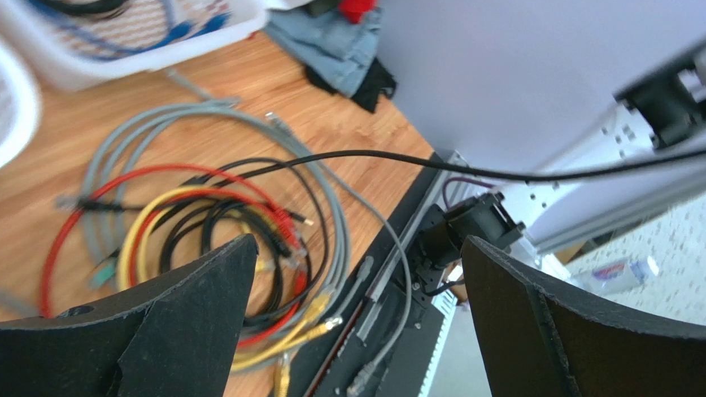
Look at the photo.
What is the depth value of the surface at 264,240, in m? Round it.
0.41
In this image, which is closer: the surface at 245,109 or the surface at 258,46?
surface at 245,109
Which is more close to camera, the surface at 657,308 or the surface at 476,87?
surface at 476,87
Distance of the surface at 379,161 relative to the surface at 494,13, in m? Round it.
0.34
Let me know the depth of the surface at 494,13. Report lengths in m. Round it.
0.64
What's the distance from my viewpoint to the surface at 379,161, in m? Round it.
0.62
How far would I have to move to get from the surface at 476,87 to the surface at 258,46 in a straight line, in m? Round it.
0.42
